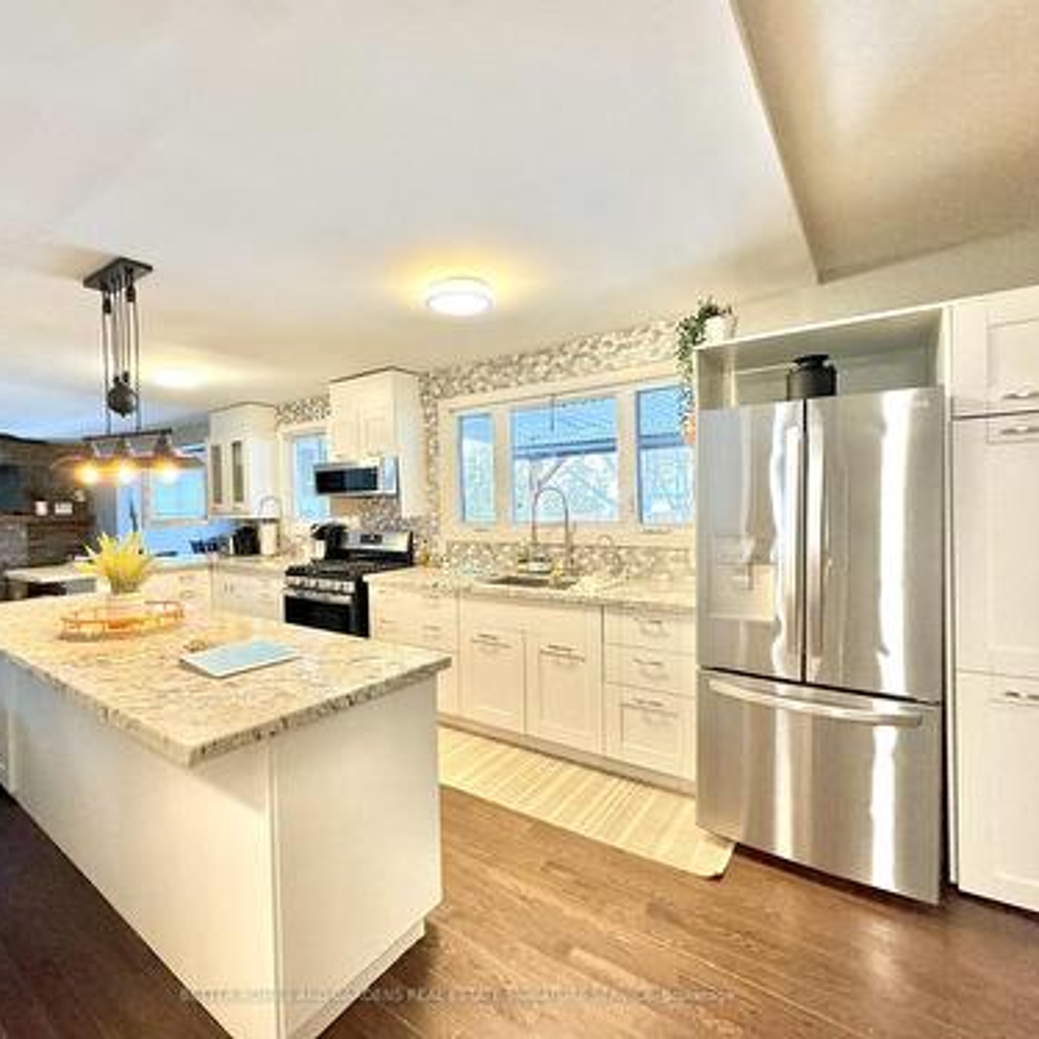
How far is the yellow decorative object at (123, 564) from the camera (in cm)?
241.4
